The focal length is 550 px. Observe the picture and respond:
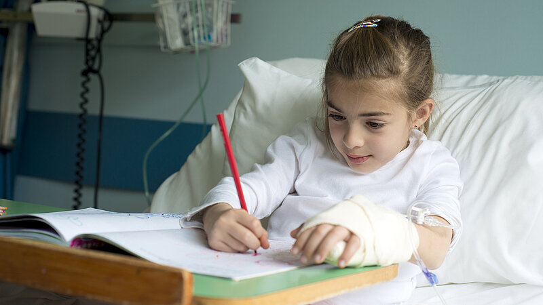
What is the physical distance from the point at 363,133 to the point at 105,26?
5.00 feet

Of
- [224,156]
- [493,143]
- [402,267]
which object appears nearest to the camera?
[402,267]

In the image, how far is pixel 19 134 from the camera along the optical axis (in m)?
2.36

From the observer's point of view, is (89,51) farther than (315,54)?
Yes

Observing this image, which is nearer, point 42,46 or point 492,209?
point 492,209

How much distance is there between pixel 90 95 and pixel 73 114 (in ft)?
0.43

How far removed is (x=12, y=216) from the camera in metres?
0.71

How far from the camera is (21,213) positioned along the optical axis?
896 millimetres

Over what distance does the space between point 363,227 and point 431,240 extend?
0.21 metres

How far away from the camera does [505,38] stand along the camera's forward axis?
1.47 m

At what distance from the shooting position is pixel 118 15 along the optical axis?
2.03m

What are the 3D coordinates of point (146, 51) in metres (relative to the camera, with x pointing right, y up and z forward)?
(-0.48, 0.39, 2.12)

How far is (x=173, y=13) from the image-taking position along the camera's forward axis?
5.79ft

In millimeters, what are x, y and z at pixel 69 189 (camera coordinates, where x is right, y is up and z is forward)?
(-868, -159, 2369)

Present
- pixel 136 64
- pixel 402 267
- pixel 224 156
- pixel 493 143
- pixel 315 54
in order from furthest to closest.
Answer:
pixel 136 64, pixel 315 54, pixel 224 156, pixel 493 143, pixel 402 267

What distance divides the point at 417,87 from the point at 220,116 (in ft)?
1.49

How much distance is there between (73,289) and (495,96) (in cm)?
96

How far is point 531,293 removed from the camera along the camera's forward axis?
102 cm

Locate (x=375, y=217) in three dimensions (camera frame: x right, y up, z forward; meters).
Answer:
(0.12, -0.08, 0.65)

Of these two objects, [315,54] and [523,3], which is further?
[315,54]

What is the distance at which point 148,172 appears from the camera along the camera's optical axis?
6.98 ft

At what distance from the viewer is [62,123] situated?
2.36 m

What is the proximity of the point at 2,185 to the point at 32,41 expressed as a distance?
624 millimetres
